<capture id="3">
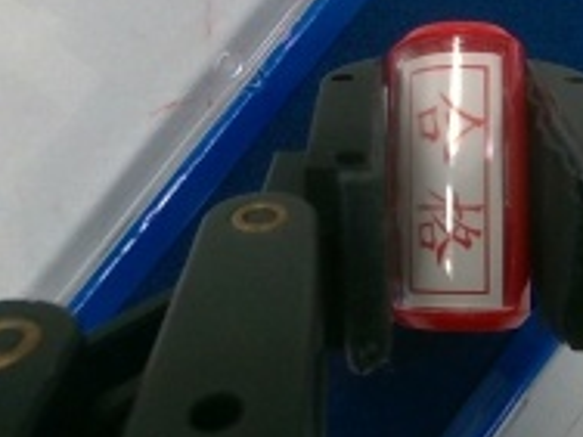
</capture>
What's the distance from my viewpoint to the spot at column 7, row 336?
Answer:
6.9 centimetres
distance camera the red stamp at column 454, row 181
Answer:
9.9 centimetres
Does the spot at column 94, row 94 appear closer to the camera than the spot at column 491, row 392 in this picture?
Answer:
No
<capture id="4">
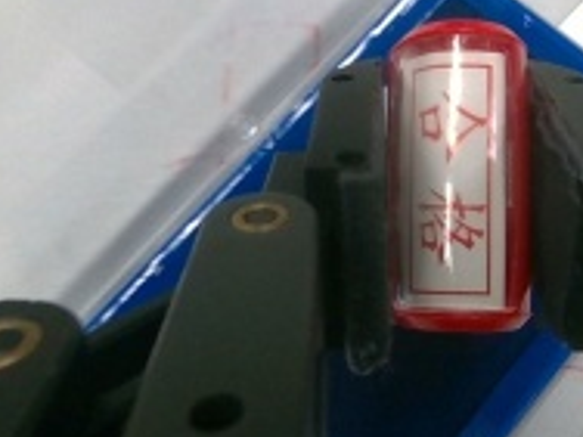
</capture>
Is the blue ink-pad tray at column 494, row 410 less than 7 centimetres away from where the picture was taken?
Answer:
No
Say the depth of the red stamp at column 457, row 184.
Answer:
9.8 centimetres
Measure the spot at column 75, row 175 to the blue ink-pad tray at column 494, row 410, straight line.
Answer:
11.5 centimetres
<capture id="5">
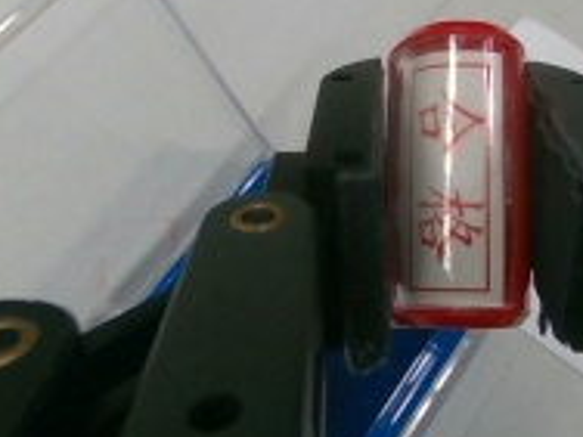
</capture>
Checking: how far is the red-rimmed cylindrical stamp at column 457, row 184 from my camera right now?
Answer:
9.9 centimetres
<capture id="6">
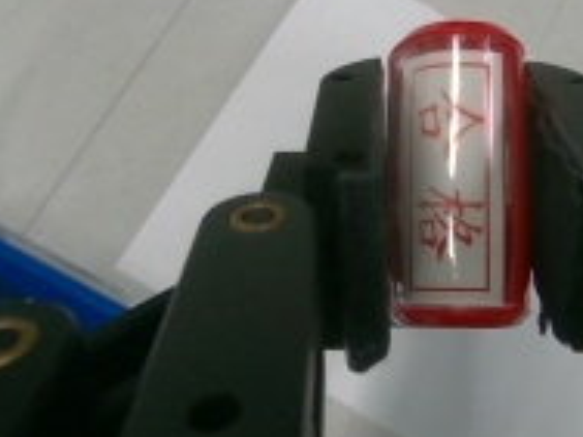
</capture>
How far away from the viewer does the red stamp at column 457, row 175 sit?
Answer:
9.9 centimetres
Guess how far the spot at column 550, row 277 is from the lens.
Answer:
9.1 centimetres
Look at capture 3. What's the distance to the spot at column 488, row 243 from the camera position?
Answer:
9.8 centimetres
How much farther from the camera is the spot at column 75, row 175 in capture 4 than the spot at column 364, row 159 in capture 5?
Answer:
9.2 centimetres
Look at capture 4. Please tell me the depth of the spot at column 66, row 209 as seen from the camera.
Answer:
17.6 centimetres
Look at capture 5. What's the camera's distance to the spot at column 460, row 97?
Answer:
9.9 centimetres
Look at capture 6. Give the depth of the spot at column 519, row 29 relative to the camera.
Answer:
17.8 centimetres
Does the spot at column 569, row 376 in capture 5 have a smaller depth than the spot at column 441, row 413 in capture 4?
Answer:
No
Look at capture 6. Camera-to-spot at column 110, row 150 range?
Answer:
18.0 centimetres
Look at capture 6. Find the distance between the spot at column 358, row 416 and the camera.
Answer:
16.0 centimetres
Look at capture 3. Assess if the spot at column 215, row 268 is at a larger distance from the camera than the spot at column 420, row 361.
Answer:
No
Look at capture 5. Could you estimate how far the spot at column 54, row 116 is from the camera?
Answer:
25.1 centimetres
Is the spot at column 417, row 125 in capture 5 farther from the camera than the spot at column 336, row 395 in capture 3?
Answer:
No
